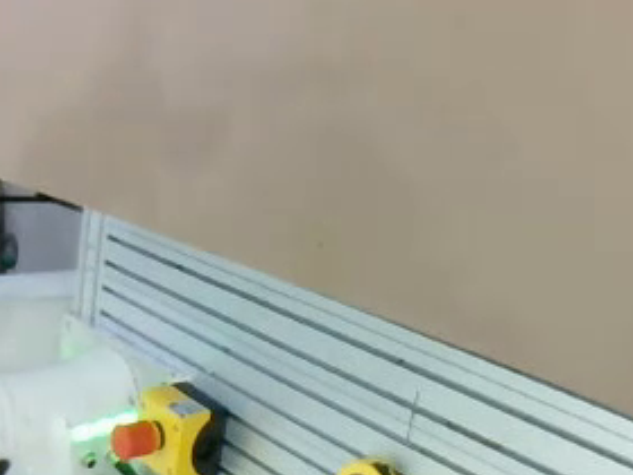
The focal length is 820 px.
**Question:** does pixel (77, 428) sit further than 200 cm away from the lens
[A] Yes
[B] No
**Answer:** B

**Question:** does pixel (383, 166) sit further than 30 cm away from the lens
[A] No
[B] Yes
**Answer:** B

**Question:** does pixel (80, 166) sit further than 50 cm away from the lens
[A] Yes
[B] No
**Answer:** A

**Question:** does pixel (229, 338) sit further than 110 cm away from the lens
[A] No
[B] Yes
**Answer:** A

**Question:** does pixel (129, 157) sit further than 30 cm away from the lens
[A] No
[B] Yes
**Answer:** B

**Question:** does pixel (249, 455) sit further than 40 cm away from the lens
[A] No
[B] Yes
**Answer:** B

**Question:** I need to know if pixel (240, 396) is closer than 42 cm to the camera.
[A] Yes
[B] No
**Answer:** B

